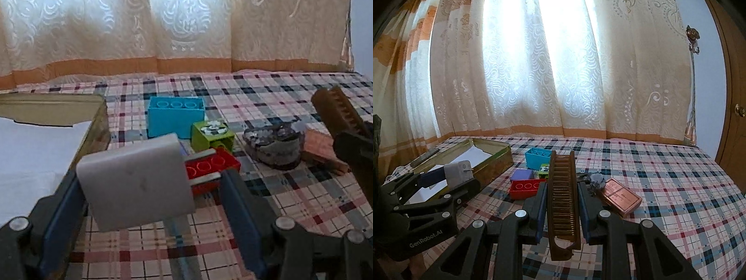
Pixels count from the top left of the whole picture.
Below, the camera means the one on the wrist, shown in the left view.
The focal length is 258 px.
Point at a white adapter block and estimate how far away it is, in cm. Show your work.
Location: (136, 183)
Edges: (84, 195), (187, 172)
Size in pixels = √((187 − 84)² + (195 − 172)²) = 106 px
Actual size ≈ 4.6 cm
Distance = focal length × actual size / size in pixels = 258 × 4.6 / 106 = 11.2 cm
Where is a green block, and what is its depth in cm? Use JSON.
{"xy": [211, 135], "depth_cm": 25.1}
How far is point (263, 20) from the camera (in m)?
0.448
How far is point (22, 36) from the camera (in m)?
0.412
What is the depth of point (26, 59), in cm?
43.6
